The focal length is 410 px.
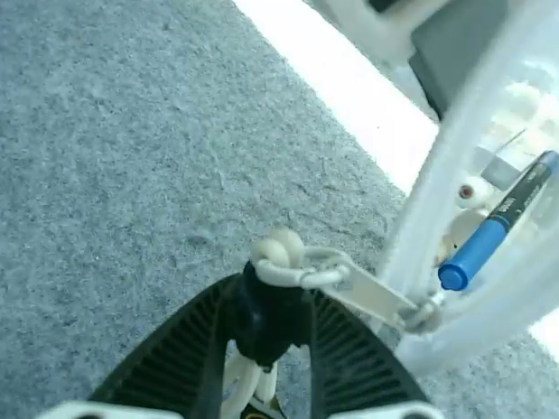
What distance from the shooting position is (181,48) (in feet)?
1.06

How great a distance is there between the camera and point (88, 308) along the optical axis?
20.9 cm

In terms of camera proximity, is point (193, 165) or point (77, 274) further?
point (193, 165)

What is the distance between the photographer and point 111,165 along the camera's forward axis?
0.26 metres

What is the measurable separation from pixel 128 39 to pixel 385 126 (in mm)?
212

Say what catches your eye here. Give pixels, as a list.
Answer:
- blue pen (496, 231)
- pouch wall (442, 202)

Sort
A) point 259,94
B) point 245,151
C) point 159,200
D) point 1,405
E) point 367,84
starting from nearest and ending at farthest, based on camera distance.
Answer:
point 1,405
point 159,200
point 245,151
point 259,94
point 367,84

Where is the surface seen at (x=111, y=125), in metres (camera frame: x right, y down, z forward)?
(-0.110, -0.055, 0.271)

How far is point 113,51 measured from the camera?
307 mm

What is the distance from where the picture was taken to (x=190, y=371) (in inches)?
3.45

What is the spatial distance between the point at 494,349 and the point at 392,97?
0.697ft

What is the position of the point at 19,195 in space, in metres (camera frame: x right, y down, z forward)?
(-0.146, -0.008, 0.232)

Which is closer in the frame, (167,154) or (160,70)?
(167,154)

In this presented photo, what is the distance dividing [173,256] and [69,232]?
0.188ft

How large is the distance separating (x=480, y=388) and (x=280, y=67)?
272 millimetres

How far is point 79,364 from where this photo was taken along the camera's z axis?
196 millimetres

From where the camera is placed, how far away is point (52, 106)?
0.27 m

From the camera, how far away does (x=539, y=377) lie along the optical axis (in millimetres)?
242
